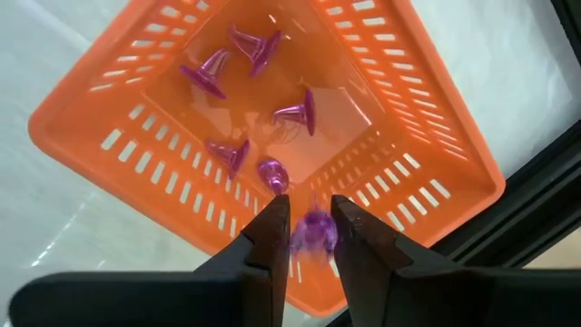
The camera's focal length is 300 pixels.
The side-to-side move that centers the gripper on the orange basket located at x=118, y=136 is 77 millimetres to the left.
Depth-wise, along the approach, the orange basket located at x=118, y=136 lies in front of the fingers by 15 millimetres.
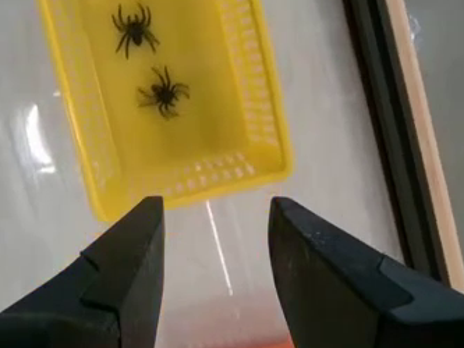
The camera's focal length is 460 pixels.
The side-to-side move that centers the gripper on the yellow basket located at x=159, y=66 is 27 millimetres to the left.
Depth-wise, along the approach, the yellow basket located at x=159, y=66 lies in front of the fingers by 194 millimetres.
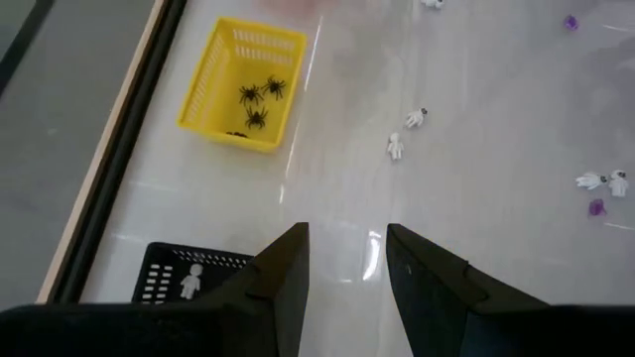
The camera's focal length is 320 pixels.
The side-to-side move that centers the gripper on the black basket located at x=184, y=273 is 155 millimetres to the left.
Depth-wise, along the approach, the black basket located at x=184, y=273 lies in front of the fingers by 187 millimetres.
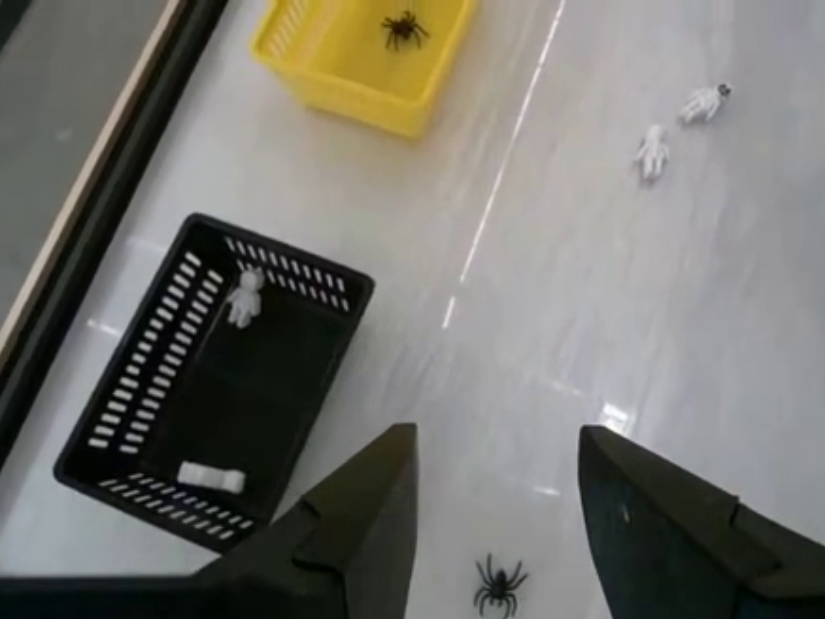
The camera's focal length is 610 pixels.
The side-to-side move that centers the gripper on the yellow basket located at x=374, y=55 is 60 millimetres to the left.
Depth-wise, along the approach, the yellow basket located at x=374, y=55 lies in front of the fingers by 363 millimetres.
